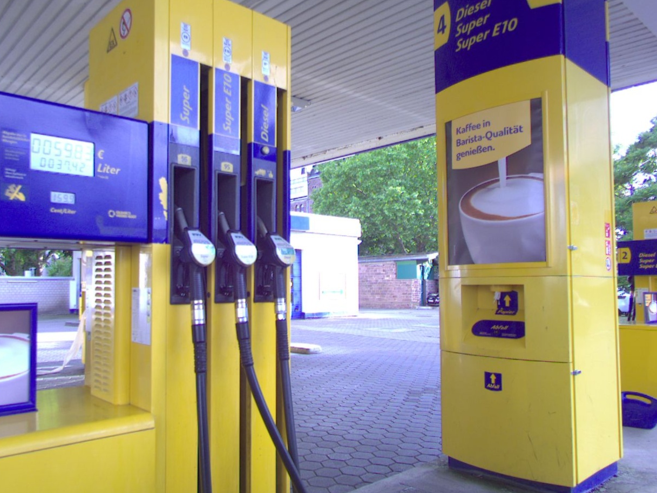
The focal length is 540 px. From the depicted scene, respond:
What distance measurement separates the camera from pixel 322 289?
24308 mm

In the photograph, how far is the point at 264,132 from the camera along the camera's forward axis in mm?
1913

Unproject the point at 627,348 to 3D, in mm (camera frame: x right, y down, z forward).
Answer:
(2940, 985, 5804)

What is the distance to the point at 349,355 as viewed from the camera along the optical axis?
10.8 metres

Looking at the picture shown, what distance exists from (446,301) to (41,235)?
3.09 m

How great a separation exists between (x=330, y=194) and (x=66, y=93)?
39.6m

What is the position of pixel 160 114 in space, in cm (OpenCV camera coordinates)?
(-45, -34, 139)

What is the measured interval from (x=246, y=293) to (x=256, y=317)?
552 mm

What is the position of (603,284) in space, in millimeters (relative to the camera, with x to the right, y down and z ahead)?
(1808, 245, 3857)

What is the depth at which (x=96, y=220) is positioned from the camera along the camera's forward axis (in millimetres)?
1246

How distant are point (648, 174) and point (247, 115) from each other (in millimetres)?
28048

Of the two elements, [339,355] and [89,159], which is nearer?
[89,159]

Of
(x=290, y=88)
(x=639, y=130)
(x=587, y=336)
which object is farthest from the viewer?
(x=639, y=130)

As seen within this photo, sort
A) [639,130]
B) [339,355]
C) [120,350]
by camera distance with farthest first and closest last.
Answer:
[639,130], [339,355], [120,350]

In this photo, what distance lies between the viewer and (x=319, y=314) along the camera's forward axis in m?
24.0

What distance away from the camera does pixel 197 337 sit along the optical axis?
1439 cm

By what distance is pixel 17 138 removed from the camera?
1.31m

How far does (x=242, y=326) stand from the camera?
10.3 meters

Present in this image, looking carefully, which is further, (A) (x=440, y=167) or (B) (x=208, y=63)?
(A) (x=440, y=167)

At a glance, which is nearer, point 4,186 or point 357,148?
point 4,186

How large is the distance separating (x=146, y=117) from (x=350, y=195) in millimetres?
38710

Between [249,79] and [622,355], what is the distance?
549 centimetres

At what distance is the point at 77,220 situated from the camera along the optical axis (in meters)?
1.40
